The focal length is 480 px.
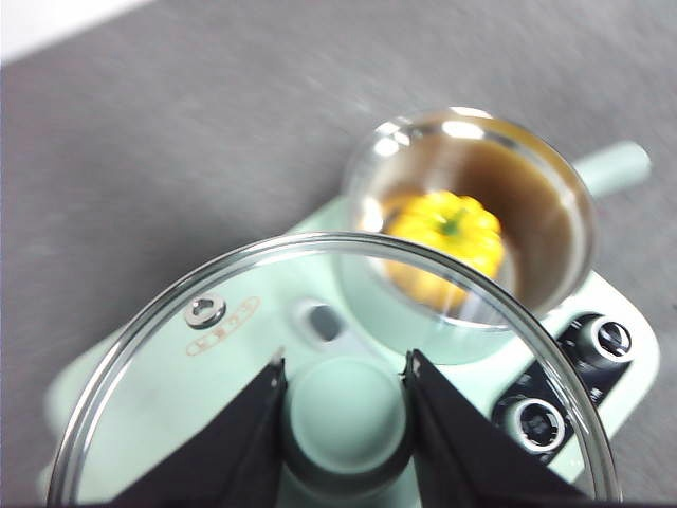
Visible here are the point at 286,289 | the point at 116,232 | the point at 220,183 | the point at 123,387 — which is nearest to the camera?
the point at 123,387

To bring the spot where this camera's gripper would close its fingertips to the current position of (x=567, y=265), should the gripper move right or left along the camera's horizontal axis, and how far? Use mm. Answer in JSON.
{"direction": "right", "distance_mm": 135}

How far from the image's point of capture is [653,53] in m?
0.591

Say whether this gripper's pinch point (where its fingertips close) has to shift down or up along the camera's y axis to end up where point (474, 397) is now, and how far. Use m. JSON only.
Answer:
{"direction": "down", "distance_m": 0.067}

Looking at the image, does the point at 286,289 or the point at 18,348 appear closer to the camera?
the point at 286,289

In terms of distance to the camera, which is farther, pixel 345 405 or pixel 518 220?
pixel 518 220

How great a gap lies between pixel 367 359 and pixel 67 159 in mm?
451

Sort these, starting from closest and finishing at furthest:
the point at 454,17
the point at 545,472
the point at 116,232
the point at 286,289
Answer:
the point at 545,472 < the point at 286,289 < the point at 116,232 < the point at 454,17

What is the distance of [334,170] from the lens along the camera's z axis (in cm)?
47.4

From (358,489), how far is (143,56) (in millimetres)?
548

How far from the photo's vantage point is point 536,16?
607 millimetres

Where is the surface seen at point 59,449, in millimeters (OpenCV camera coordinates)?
(-80, 54, 134)

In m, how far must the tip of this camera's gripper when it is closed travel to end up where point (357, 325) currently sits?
0.218

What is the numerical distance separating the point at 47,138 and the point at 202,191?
16.3cm

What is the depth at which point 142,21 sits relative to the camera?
0.549 m

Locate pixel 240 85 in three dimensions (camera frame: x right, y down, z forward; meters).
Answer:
(-0.113, -0.181, 0.516)

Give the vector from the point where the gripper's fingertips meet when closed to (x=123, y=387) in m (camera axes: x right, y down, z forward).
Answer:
(-0.070, 0.012, 0.026)

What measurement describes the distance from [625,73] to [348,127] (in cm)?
34.5

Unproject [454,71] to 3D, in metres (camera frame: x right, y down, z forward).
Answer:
(0.123, -0.209, 0.551)

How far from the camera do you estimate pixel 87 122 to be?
0.477m

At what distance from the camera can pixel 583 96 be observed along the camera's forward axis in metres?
0.548

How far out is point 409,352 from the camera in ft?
0.391

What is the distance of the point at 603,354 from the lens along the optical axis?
1.090ft

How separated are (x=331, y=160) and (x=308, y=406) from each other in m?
0.398

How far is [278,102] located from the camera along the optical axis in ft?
1.669

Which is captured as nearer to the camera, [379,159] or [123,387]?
[123,387]

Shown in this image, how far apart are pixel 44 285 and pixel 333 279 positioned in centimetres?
24.5
